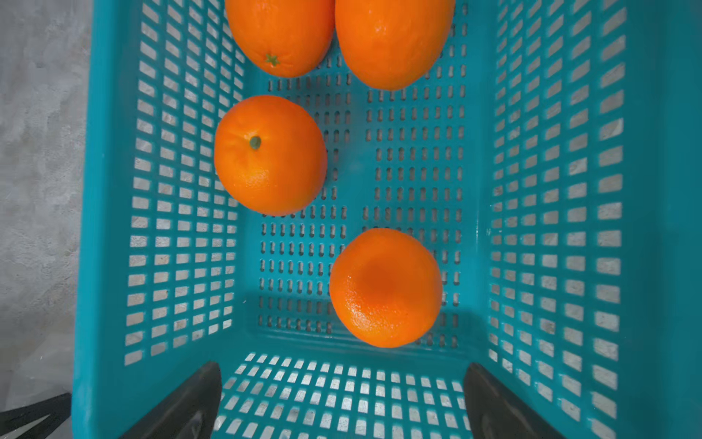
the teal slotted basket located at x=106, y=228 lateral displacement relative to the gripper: Left 125 mm.
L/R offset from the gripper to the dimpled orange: Right 25 mm.
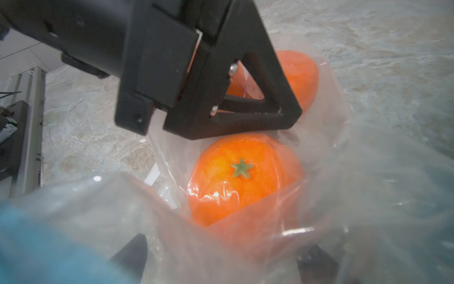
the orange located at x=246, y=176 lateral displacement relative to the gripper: Right 15 mm.
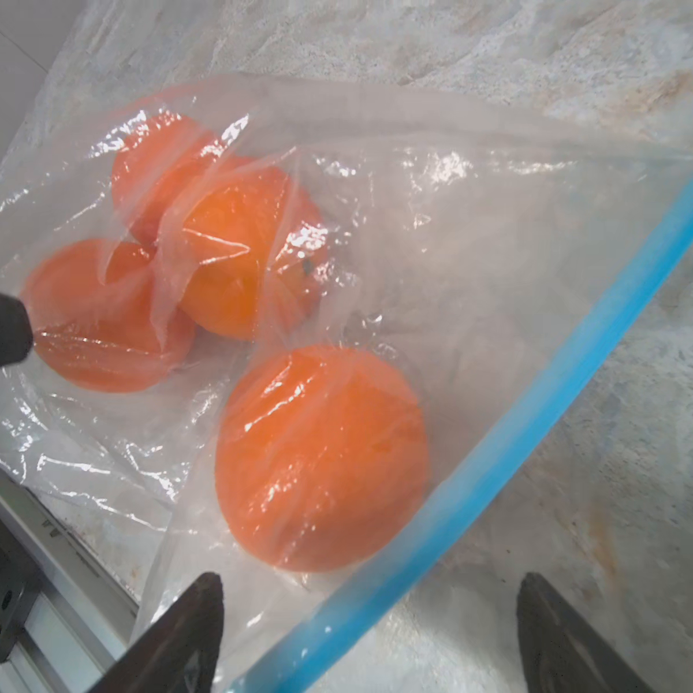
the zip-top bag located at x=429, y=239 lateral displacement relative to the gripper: Right 30 mm.
